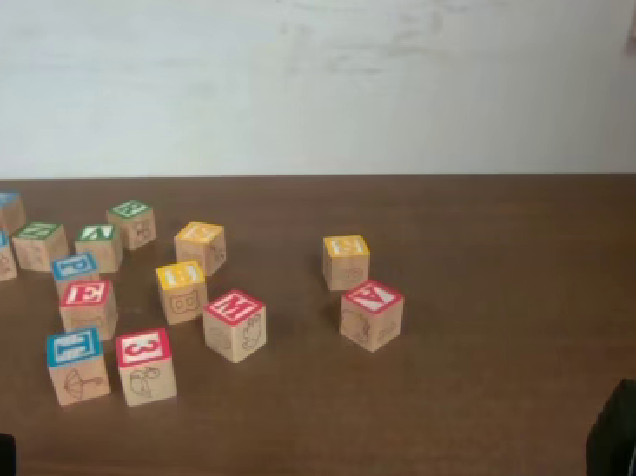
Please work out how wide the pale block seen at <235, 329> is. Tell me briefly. Best guess: 4.0 cm.
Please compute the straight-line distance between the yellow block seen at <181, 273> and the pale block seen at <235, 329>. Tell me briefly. Approximately 7.2 cm.
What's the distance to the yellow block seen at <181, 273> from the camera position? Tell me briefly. Estimated at 40.2 cm.
